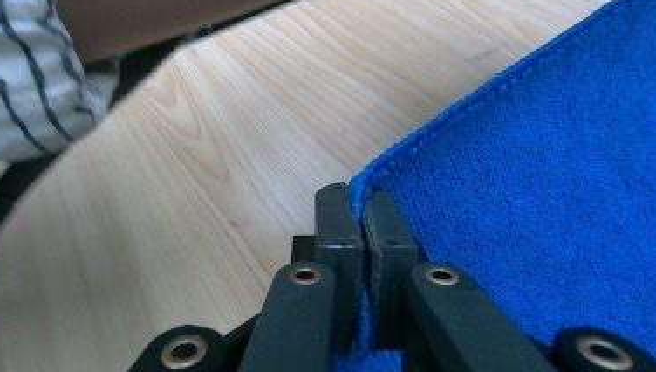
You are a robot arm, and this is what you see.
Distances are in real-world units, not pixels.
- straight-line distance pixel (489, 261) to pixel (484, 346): 4.1 inches
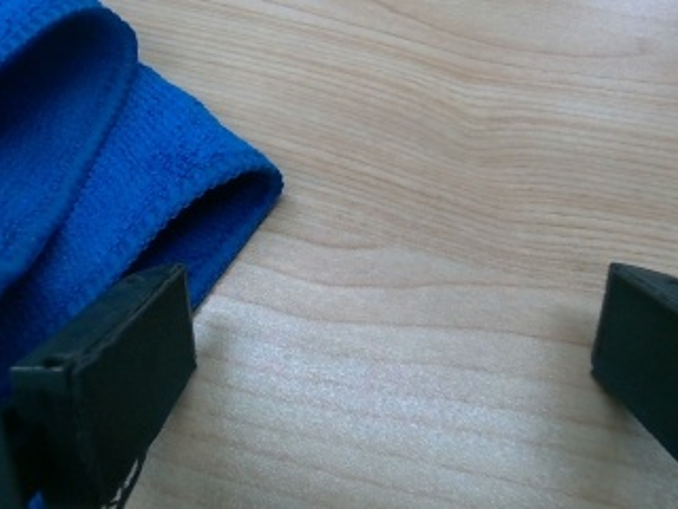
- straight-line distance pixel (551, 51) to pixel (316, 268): 4.1 inches
